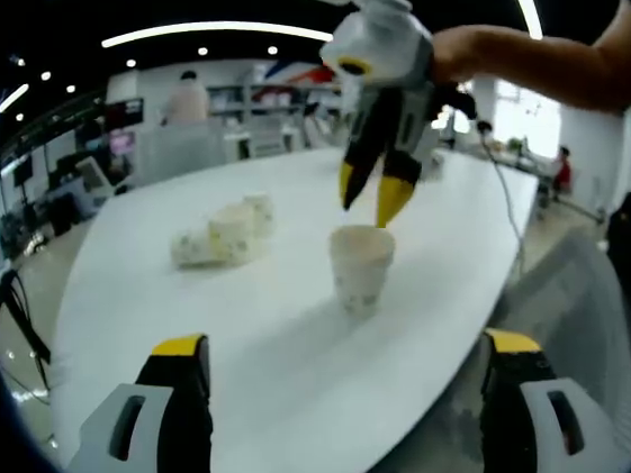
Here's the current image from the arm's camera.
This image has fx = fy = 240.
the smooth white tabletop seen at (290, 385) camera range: 200 mm
